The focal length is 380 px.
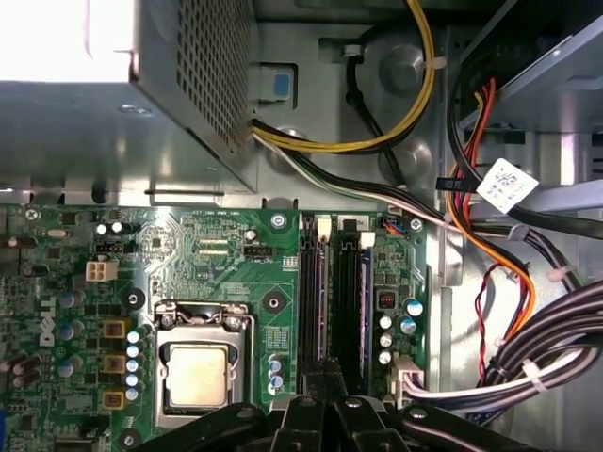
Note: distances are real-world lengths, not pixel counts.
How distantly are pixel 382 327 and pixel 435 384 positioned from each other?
0.057 meters

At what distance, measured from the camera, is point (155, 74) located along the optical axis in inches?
2.57

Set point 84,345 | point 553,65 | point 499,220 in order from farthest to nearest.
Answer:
point 84,345 → point 499,220 → point 553,65

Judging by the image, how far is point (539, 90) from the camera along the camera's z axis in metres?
0.149

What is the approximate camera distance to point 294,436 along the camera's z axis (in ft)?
0.296

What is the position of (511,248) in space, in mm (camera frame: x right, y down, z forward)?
(120, 10, 211)

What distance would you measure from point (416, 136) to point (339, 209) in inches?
2.36

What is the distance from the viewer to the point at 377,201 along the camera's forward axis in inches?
7.77

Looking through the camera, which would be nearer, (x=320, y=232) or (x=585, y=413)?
(x=320, y=232)

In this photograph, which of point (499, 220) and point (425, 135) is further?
point (425, 135)

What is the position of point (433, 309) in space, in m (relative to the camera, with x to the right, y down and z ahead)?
(0.074, 0.044, 0.206)

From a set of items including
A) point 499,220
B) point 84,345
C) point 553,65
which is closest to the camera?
point 553,65

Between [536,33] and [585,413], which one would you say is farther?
[585,413]

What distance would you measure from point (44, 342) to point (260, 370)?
116mm

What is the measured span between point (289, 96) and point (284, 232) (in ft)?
0.254

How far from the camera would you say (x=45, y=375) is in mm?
196

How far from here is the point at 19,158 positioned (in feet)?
0.406

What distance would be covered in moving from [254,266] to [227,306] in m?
0.025

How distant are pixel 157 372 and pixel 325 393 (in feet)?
0.353

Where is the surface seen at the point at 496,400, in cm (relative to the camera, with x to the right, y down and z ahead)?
(7.2, 6.3, 13.6)

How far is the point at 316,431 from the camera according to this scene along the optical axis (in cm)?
9.2

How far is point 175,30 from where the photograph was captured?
75 mm

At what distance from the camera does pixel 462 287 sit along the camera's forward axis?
0.208 meters
